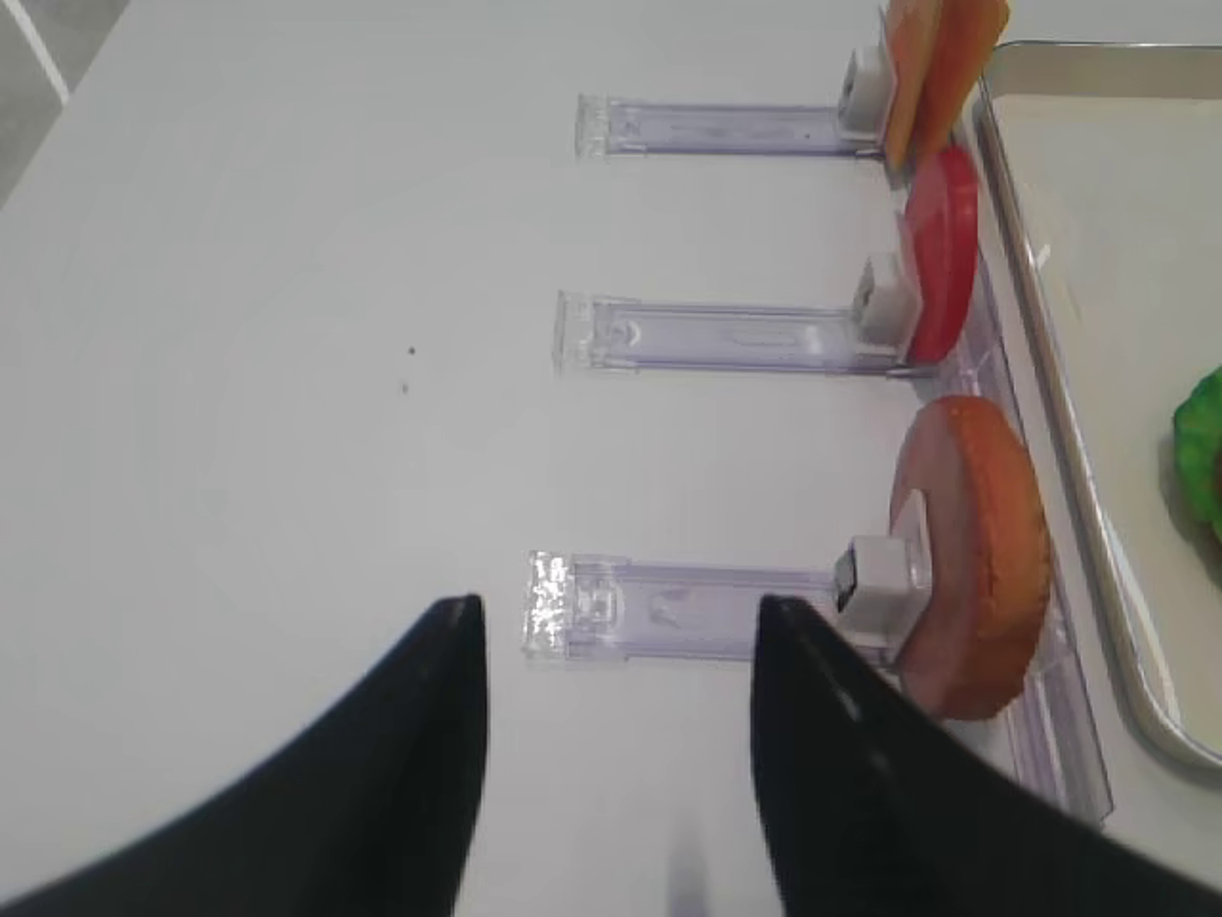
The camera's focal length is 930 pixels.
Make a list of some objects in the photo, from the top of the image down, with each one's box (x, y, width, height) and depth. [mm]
- orange toy bread slice: [909, 0, 101, 166], 392 mm
- orange toy bread slice: [884, 0, 59, 170], 405 mm
- white tray: [981, 44, 241, 724], 458 mm
- clear plastic rail: [577, 96, 303, 63], 484 mm
- red toy tomato slice: [903, 147, 75, 218], 343 mm
- clear plastic rail: [554, 292, 376, 84], 406 mm
- orange toy bread slice: [890, 395, 162, 325], 248 mm
- clear plastic rail: [523, 550, 363, 115], 334 mm

